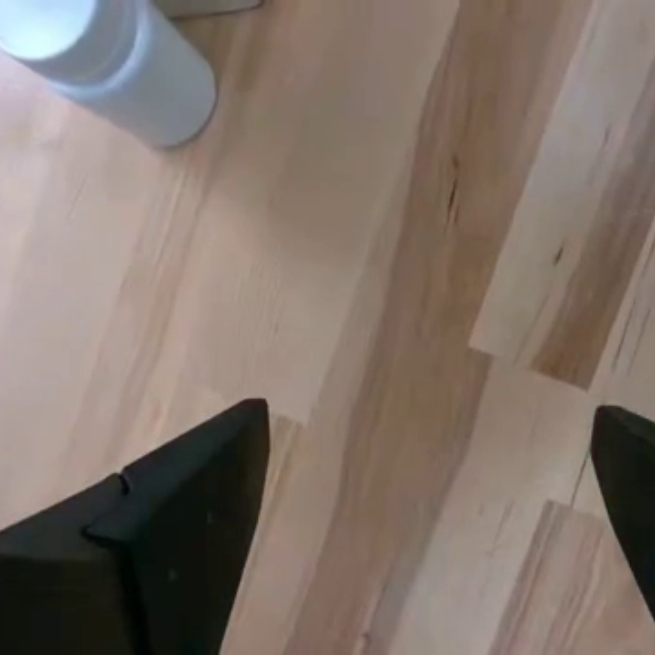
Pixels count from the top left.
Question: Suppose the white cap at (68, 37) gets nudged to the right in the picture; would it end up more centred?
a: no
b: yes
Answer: b

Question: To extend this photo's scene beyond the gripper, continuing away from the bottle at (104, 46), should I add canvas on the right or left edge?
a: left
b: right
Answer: b

